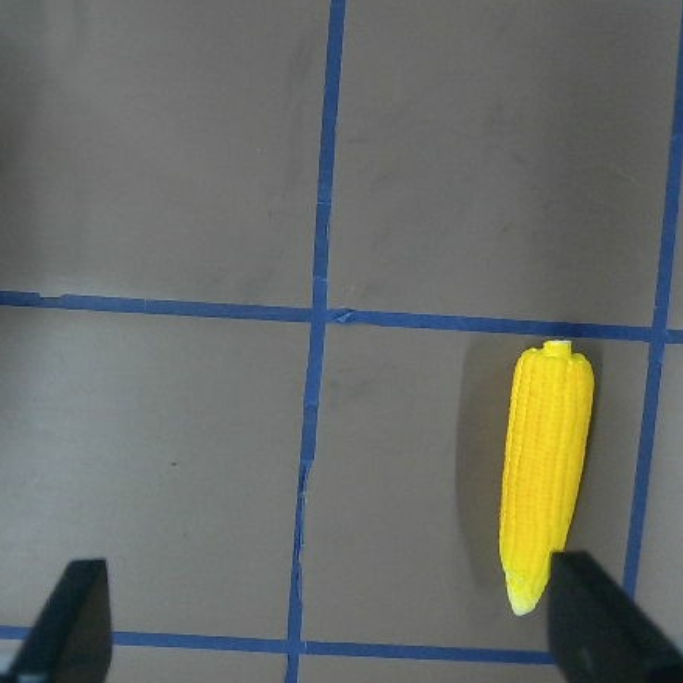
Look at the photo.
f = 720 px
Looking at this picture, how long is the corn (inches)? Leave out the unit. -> 7.3
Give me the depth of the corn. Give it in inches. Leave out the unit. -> 18.0
